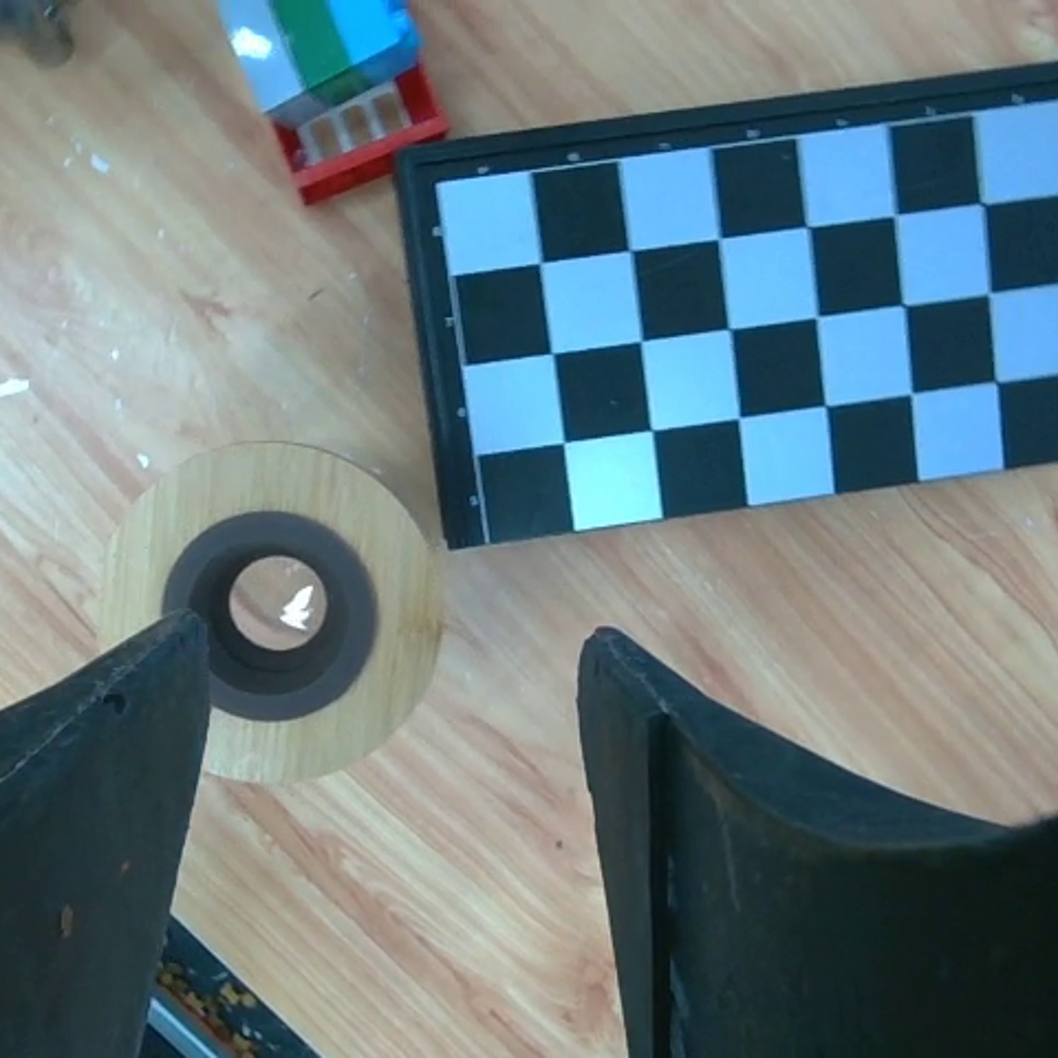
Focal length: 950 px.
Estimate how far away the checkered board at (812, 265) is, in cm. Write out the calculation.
Physical size ≈ 15.5 cm
Edges: (791, 101), (842, 492)
Apparent size = √((842 - 791)² + (492 - 101)²) = 394 px
Distance from the camera = focal length × physical size / apparent size = 950 × 15.5 / 394 = 37.4 cm
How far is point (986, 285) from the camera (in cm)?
37.7
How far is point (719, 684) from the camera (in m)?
0.428
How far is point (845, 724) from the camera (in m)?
0.432
